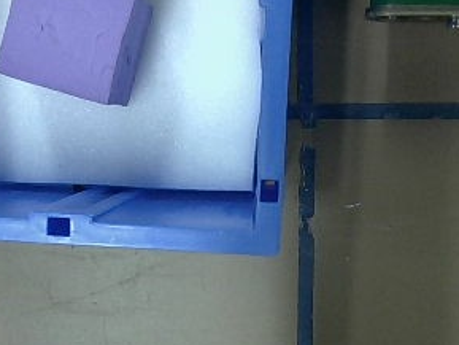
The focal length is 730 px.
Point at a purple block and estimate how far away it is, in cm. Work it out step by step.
Location: (75, 29)
Edge pixels: (9, 15), (139, 50)
Span in the image = sqrt((139 - 9)**2 + (50 - 15)**2) = 135 px
Physical span ~ 7.0 cm
Distance from the camera = focal length * physical span / span in the image = 730 * 7.0 / 135 = 37.9 cm
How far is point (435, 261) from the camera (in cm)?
47.2
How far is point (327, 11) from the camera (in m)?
0.45
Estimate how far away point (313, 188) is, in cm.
46.8
